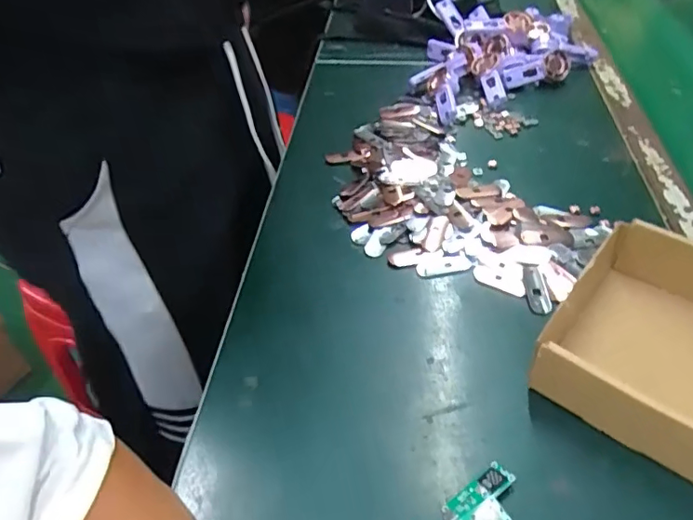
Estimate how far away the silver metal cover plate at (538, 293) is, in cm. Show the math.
Endpoints: (527, 264), (544, 315)
Real size ≈ 4.7 cm
Size in pixels = √((544 − 527)² + (315 − 264)²) = 54 px
Focal length ≈ 530 px
Depth = focal length × real size / size in pixels = 530 × 4.7 / 54 = 46.1 cm
